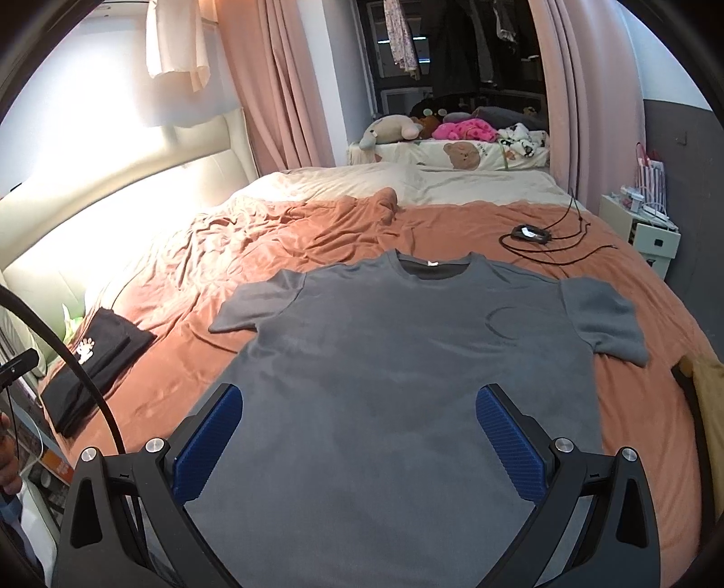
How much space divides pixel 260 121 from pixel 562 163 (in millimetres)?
1767

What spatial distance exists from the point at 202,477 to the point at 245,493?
0.23 metres

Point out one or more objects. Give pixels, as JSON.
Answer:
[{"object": "mustard garment", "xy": [710, 407]}]

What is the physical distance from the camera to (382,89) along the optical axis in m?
1.98

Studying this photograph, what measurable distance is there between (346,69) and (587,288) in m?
1.90

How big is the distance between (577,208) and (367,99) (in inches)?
79.63

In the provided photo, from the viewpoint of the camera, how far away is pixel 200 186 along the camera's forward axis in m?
1.20

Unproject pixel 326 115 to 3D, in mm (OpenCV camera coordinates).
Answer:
(-182, -1142, 1353)

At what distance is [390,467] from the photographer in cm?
25.8

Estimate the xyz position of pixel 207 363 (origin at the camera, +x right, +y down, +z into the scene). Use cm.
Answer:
(-27.1, 9.2, 45.4)

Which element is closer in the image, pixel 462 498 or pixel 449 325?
pixel 462 498

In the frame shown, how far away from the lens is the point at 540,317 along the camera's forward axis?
40.0cm

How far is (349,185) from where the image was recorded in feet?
3.47

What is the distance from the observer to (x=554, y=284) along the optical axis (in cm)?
46.0

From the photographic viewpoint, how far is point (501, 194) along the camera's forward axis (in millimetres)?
949

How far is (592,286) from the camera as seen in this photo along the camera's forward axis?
16.50 inches

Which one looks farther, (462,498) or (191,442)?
(462,498)
